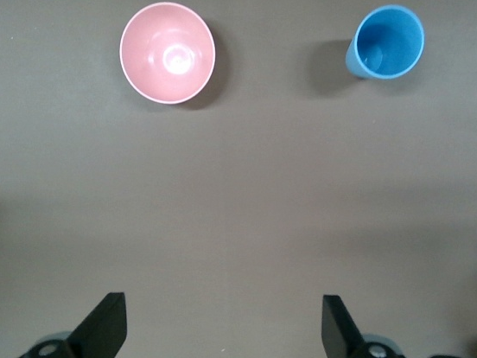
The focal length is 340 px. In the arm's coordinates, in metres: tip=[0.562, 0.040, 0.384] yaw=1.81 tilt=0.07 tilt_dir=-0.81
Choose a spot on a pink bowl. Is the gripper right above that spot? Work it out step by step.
Pink bowl: at (167, 44)
Spot straight below the gripper: (255, 181)
Offset right in the picture ≈ -0.131 m
Offset up in the picture ≈ 0.211 m
Picture right, in the arm's axes = (cos(yaw), sin(yaw)) = (cos(1.81), sin(1.81)) = (-0.237, 0.972)
Picture up, in the arm's axes = (-sin(yaw), cos(yaw)) = (-0.972, -0.237)
Move = offset right × picture right + offset up × picture up = -0.131 × (-0.237, 0.972) + 0.211 × (-0.972, -0.237) = (-0.174, -0.177) m
Target = tip + move = (0.562, 0.040) + (-0.174, -0.177) = (0.388, -0.137) m
Distance to move = √((-0.174)² + (-0.177)²) = 0.248 m
Lined up (within 0.02 m)? 0.248 ≥ 0.02, so no
